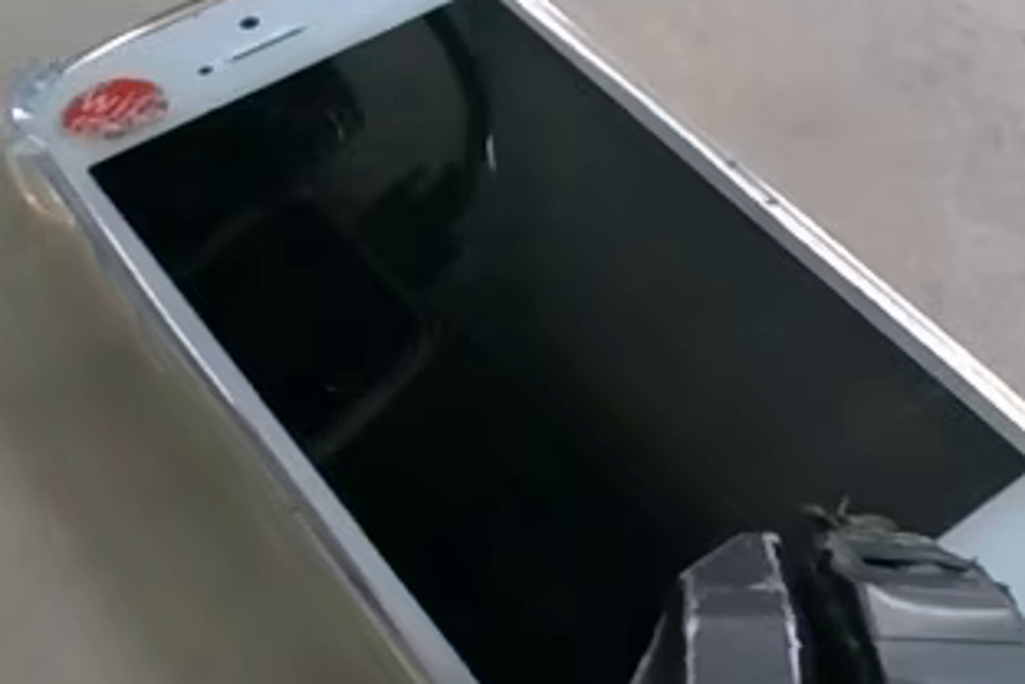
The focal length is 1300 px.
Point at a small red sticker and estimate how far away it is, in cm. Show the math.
Location: (113, 106)
Edge pixels: (67, 127), (162, 89)
Apparent size = √((162 - 67)² + (127 - 89)²) = 102 px
Real size ≈ 1.1 cm
Distance from the camera = focal length · real size / apparent size = 1300 · 1.1 / 102 = 14.0 cm
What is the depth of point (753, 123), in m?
0.154
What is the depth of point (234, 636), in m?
0.113
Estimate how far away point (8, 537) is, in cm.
11.9
